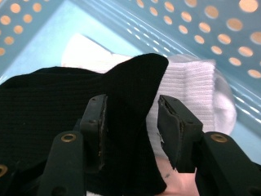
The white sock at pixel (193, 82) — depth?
around 13 centimetres
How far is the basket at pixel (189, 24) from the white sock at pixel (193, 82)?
around 4 centimetres
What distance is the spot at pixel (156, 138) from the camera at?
around 13 centimetres
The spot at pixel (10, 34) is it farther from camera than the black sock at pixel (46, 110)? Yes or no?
yes
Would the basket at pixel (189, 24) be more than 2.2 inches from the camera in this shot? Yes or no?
yes
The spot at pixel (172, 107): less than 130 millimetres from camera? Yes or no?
yes
